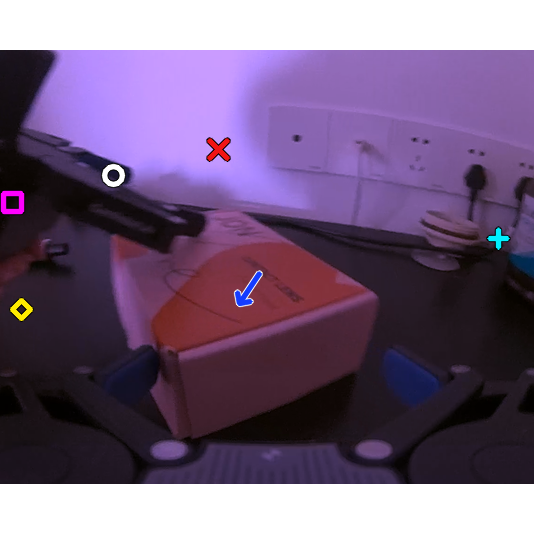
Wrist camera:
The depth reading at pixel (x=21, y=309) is 24.2 centimetres.
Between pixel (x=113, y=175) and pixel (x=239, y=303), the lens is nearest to pixel (x=239, y=303).
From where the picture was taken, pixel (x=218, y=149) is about 49.9 centimetres away.
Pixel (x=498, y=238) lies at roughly 40.9 centimetres from the camera.
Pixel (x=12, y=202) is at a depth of 14.8 centimetres.
